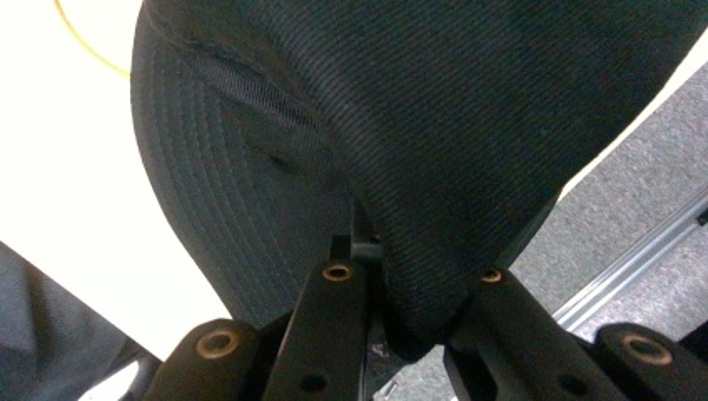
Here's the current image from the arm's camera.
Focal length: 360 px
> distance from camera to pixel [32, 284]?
About 34.4 cm.
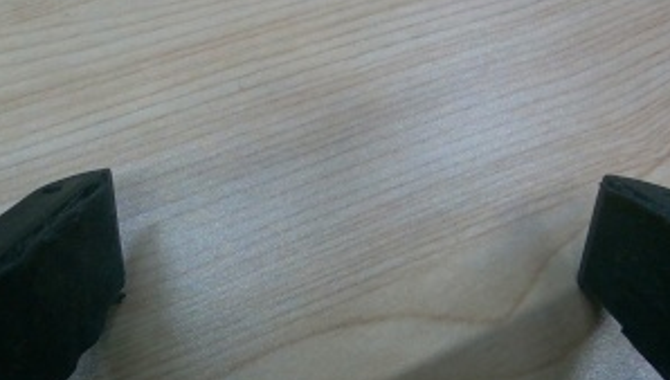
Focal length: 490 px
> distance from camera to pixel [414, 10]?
About 13.7 cm.
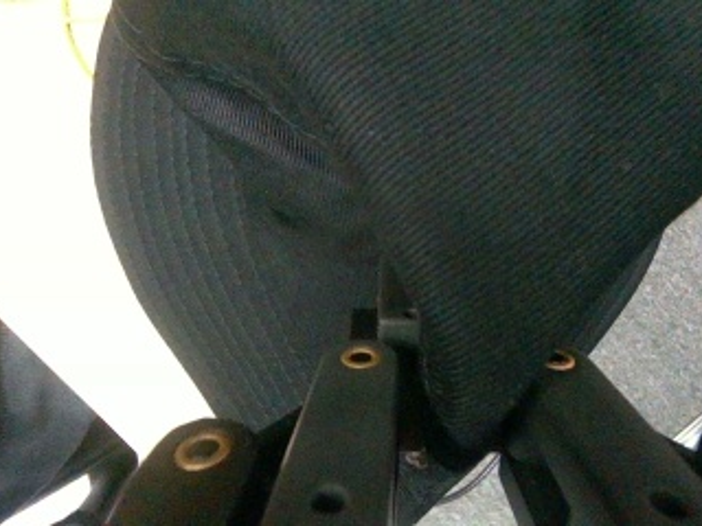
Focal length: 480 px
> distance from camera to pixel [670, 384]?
About 101.2 cm.
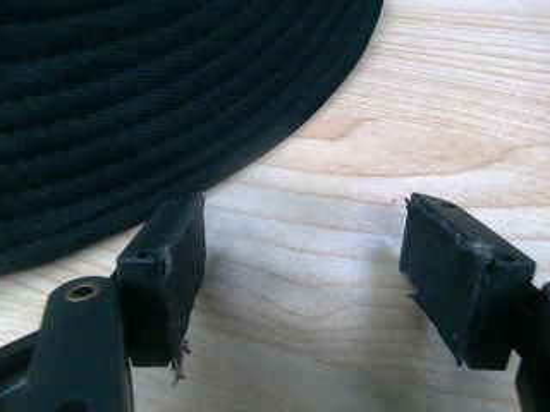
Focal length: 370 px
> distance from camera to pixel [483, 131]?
About 13.6 cm.
